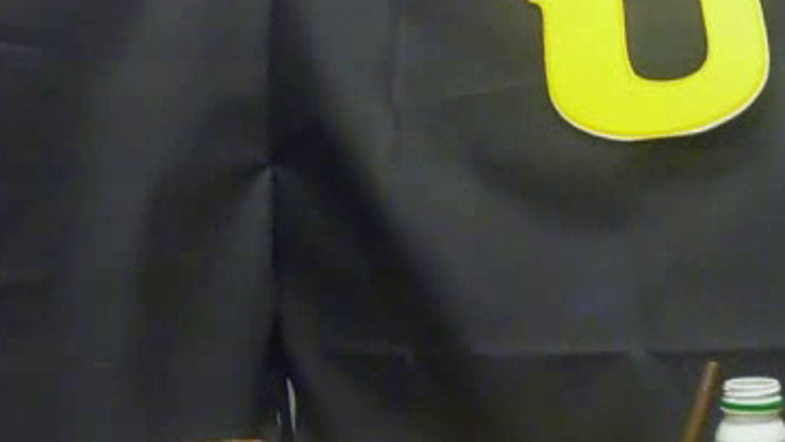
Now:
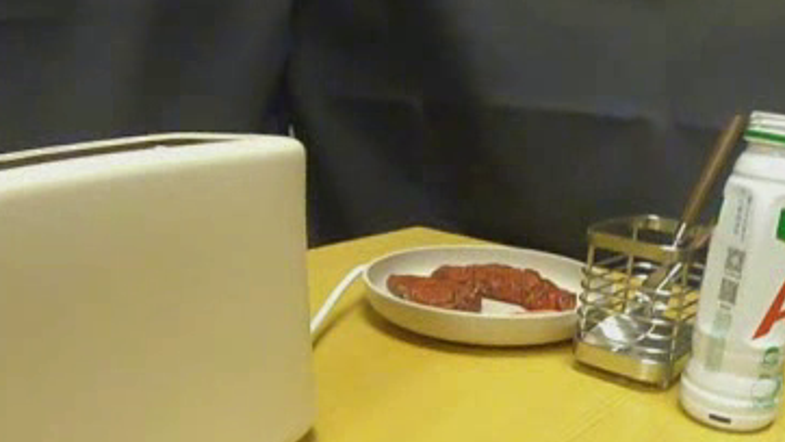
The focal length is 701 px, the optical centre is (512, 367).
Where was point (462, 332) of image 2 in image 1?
out of view
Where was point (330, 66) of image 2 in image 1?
[318, 317]
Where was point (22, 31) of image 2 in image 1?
[17, 296]
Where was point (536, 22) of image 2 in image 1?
[505, 262]
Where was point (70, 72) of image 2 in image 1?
[70, 338]
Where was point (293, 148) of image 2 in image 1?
out of view
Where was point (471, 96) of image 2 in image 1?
[456, 339]
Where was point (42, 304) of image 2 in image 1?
out of view
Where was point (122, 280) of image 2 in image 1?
out of view
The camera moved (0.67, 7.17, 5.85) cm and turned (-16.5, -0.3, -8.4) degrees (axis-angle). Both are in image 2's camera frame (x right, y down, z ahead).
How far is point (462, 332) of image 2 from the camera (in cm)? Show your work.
Same point in image 1: out of view, so can't triangulate
Depth: about 47.4 cm
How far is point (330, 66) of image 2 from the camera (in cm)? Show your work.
Same point in image 1: (318, 317)
Lens distortion: too large to triangulate
Depth: about 83.5 cm
